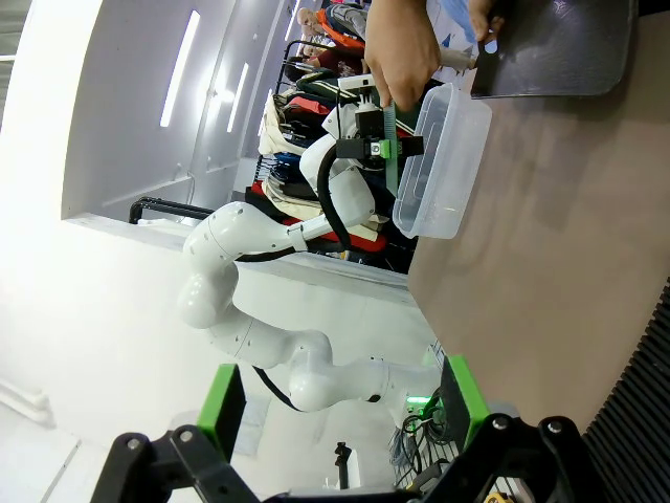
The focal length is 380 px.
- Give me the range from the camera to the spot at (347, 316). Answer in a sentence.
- The z-distance from the camera to the spot at (347, 316) is 79 inches.
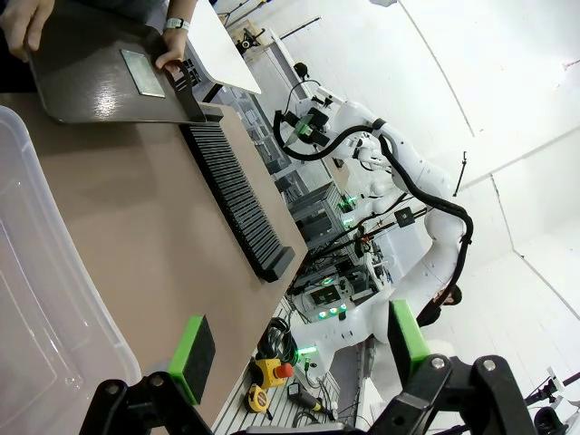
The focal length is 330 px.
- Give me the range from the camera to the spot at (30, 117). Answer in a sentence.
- The z-distance from the camera to the spot at (30, 117) is 14 inches.
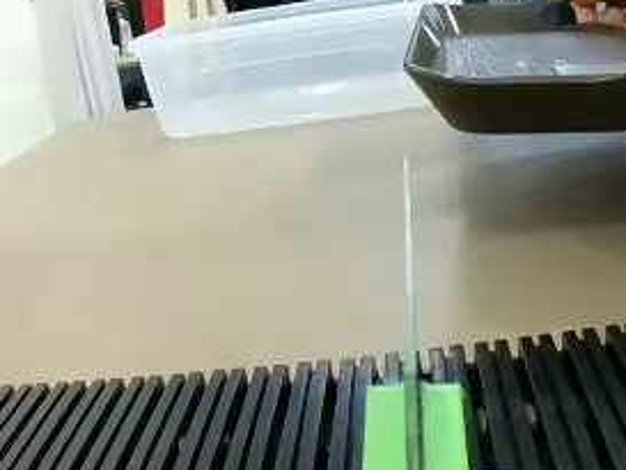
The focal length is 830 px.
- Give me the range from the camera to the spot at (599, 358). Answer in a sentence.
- The z-distance from the camera to the spot at (599, 358) is 11 inches.
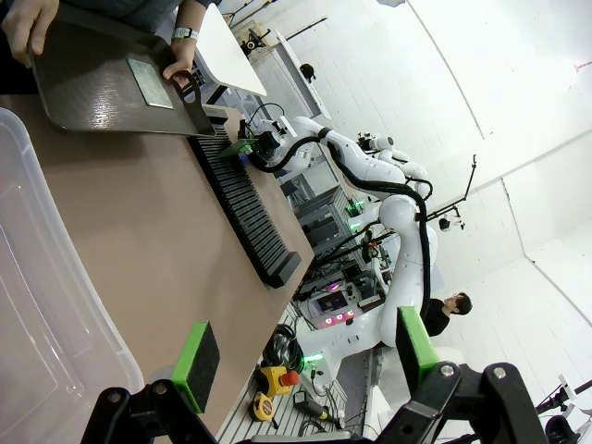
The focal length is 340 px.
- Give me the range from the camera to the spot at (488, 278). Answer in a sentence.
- The z-distance from the camera to the spot at (488, 278) is 162 inches.
